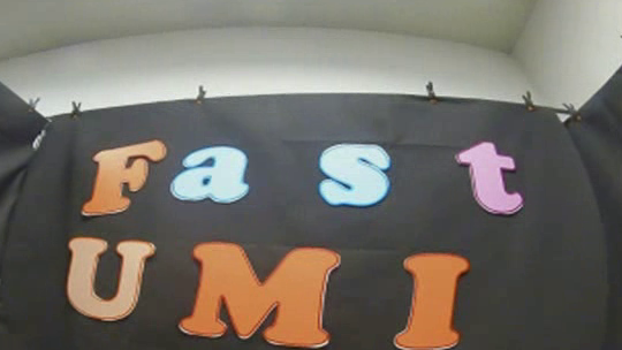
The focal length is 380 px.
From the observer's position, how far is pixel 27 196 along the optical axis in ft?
3.768

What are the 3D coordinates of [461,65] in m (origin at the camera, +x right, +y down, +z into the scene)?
(1.099, -0.912, 2.438)

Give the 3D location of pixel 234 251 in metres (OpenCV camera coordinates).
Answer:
(-0.210, 0.243, 1.008)

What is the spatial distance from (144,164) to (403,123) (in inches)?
34.70

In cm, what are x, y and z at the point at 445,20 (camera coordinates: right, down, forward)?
(104.1, -131.2, 243.1)

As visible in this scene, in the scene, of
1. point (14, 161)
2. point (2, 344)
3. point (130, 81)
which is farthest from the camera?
point (130, 81)

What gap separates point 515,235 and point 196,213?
97.4cm

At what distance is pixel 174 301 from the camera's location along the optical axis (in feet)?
3.103

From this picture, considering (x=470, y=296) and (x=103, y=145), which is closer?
(x=470, y=296)

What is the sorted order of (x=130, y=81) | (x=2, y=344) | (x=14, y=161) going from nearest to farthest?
(x=2, y=344)
(x=14, y=161)
(x=130, y=81)

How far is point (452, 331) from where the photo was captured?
0.875 m

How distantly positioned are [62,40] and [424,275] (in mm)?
2939

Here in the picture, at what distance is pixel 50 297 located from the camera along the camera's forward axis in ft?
3.166

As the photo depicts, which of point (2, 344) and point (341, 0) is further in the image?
point (341, 0)

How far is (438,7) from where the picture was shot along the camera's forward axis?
7.658 feet

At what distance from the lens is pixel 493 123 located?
123.4cm

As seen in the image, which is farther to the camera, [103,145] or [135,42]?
[135,42]

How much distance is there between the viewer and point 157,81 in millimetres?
2154

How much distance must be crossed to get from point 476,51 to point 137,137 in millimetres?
2504

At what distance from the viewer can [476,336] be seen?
2.832ft

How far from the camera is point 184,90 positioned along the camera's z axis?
6.941ft

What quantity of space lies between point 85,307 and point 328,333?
2.469 feet

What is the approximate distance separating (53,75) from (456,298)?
284.2 centimetres
